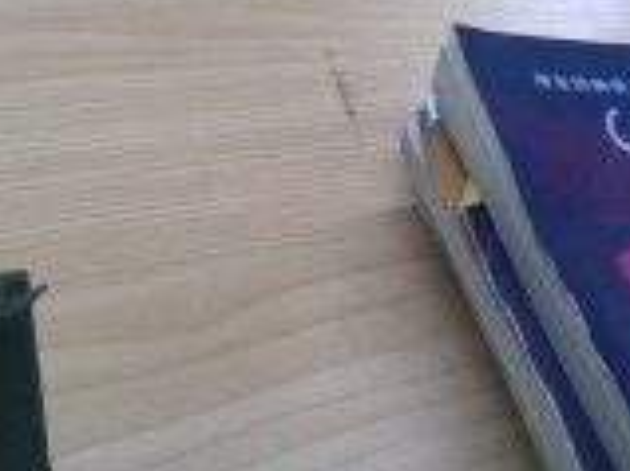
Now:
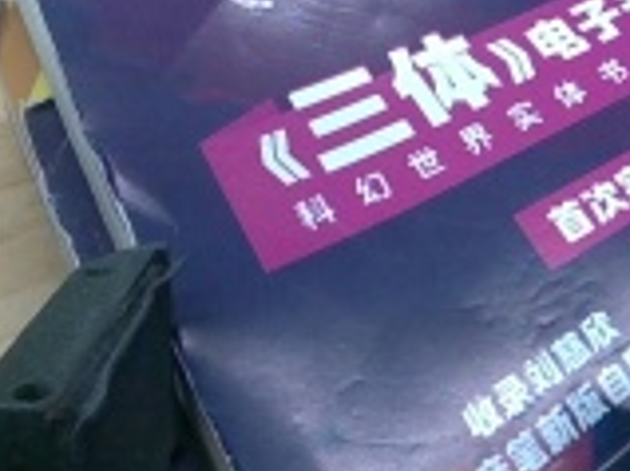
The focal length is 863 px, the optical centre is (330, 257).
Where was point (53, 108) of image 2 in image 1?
[484, 211]
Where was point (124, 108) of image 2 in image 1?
[563, 220]
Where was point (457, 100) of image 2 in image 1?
out of view
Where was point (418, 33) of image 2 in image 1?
out of view
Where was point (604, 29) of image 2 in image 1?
out of view
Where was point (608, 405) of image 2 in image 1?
out of view
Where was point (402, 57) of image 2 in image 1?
out of view
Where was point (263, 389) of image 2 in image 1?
out of view
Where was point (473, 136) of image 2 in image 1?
out of view
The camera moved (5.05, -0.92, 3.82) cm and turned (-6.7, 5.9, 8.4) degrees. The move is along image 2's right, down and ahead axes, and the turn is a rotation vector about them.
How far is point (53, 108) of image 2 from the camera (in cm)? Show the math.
Same point in image 1: (484, 211)
Lens distortion: small
With the camera's turn undone = (484, 211) rotated by (6.7, -5.9, -8.4) degrees = (380, 94)
Parallax in x = 380 - 53 = 327 px
Pixels from centre = 380 - 330 = 50 px
Depth = (focal length × move right - pixels from centre × move ahead) / parallax = (863 × 5.05 - 50 × 3.82) / 327 = (4358.15 - 191) / 327 = 4167.15 / 327 = 12.7 cm
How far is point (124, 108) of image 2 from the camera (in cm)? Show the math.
Same point in image 1: (563, 220)
Lens distortion: small
With the camera's turn undone = (563, 220) rotated by (6.7, -5.9, -8.4) degrees = (458, 93)
Parallax in x = 458 - 124 = 334 px
Pixels from centre = 458 - 330 = 128 px
Depth = (focal length × move right - pixels from centre × move ahead) / parallax = (863 × 5.05 - 128 × 3.82) / 334 = (4358.15 - 488.96) / 334 = 3869.19 / 334 = 11.6 cm
